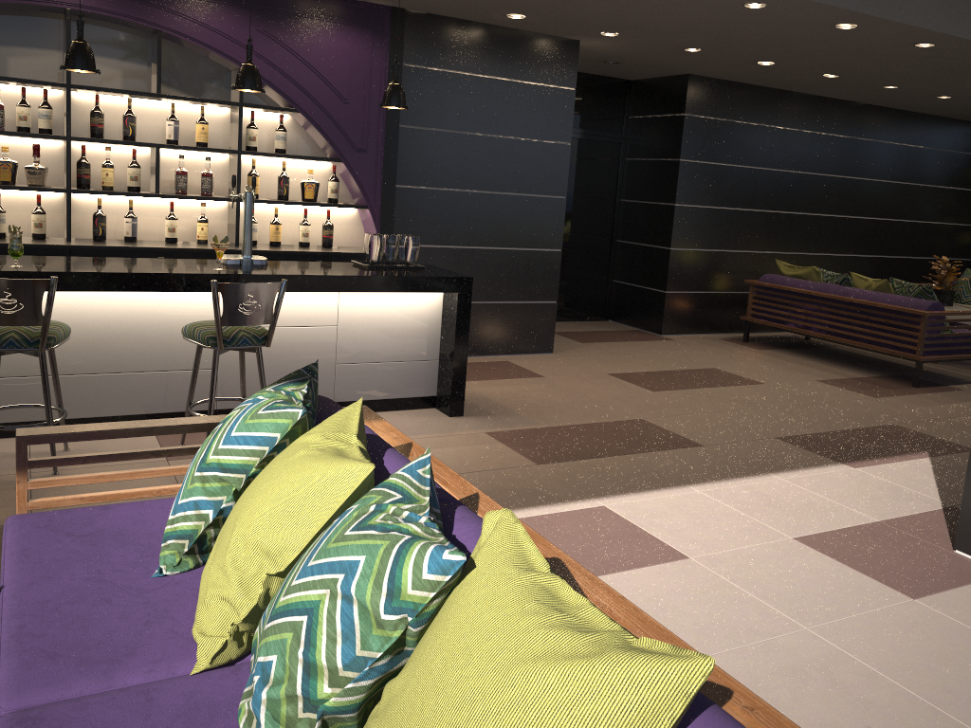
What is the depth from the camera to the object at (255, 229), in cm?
627.3
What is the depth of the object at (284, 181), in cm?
631.0
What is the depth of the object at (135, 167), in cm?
583.0
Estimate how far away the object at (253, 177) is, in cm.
620.0
